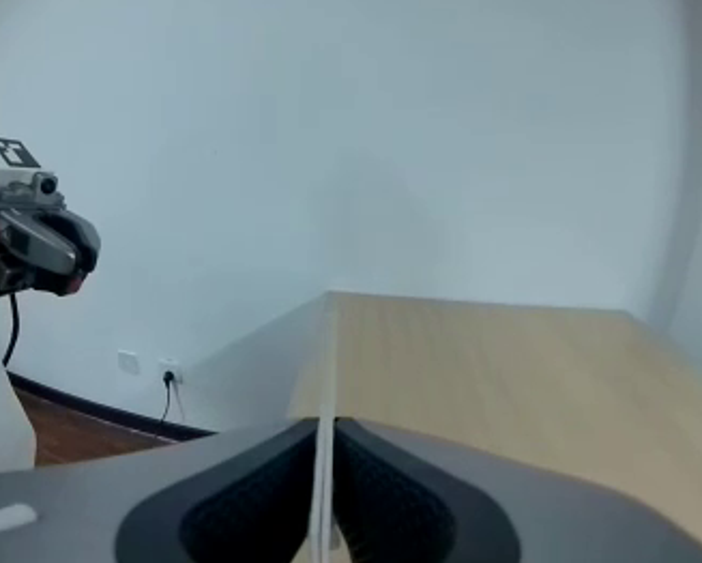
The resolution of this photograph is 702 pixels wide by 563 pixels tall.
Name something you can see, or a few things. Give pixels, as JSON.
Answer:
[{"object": "card", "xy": [325, 467]}]

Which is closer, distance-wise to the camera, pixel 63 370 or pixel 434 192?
pixel 434 192

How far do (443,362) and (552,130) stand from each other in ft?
2.350

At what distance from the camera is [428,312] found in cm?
87.1

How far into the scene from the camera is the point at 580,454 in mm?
395

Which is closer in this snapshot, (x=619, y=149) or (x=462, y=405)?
(x=462, y=405)

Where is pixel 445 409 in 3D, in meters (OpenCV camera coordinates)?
(0.152, 0.205, 0.499)

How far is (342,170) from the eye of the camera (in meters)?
0.859

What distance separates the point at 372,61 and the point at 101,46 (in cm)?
88.4

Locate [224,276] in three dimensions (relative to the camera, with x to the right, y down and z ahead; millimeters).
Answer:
(-401, -15, 980)

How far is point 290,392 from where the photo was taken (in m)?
1.115

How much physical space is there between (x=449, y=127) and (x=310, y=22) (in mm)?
479

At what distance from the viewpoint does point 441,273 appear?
943mm

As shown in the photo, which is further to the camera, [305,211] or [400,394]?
[305,211]

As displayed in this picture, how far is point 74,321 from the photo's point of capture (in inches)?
42.37

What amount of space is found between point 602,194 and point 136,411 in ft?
6.360

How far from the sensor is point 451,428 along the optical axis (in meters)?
0.457

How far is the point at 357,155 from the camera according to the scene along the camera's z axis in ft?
2.769
